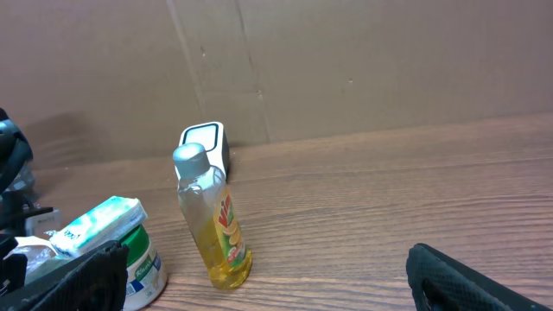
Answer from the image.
[request] how far away is the yellow bottle at <204, 194> from the camera in this shot
[reply] 268 mm.
[request] Find the true width of the yellow bottle at <204, 194>.
[reply] 46 mm.
[request] Checking: how far is the white barcode scanner at <206, 134> from the yellow bottle at <204, 194>?
[reply] 294 mm.
